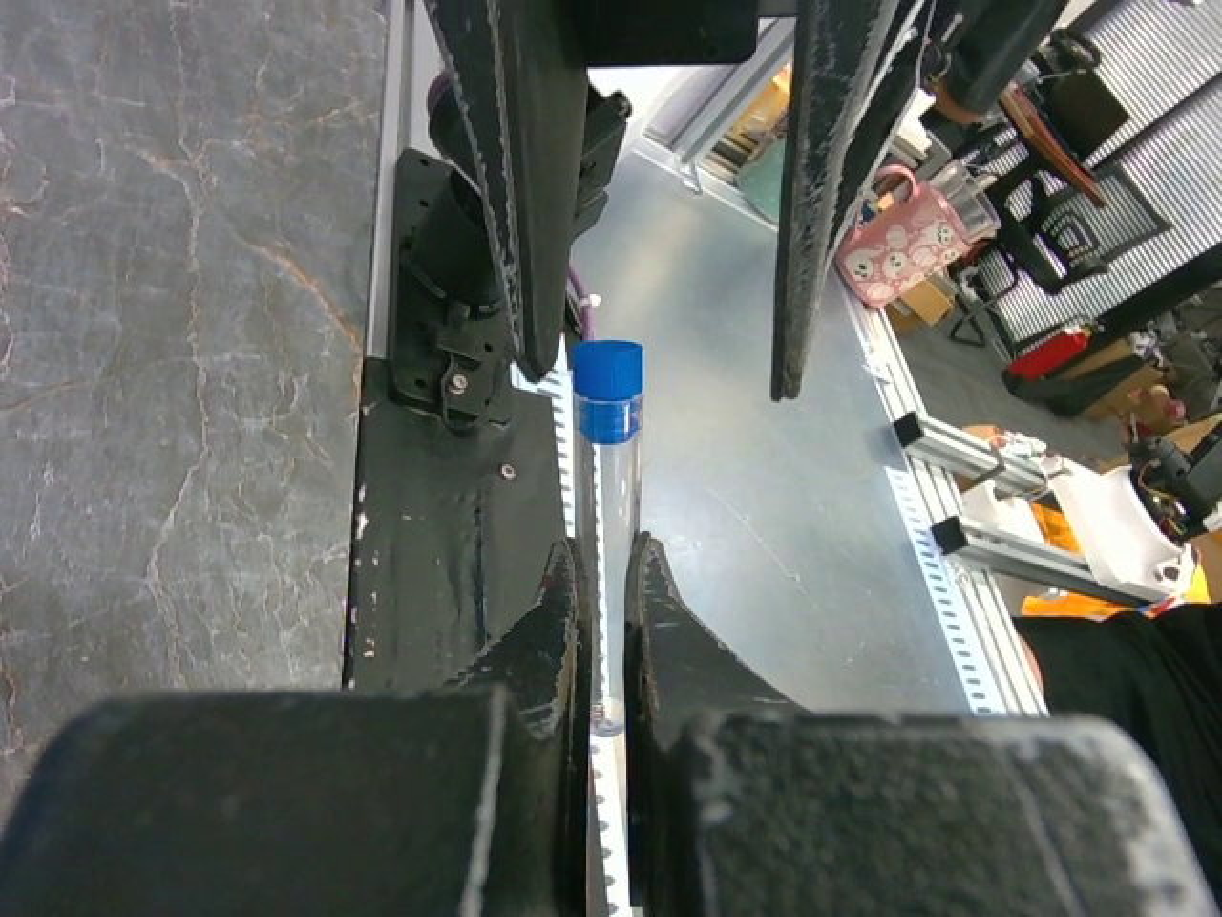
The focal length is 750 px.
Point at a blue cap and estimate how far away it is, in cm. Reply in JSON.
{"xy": [608, 367], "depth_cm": 12.9}
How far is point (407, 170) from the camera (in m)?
0.468
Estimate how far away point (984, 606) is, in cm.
65.5
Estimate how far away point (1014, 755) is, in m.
0.033
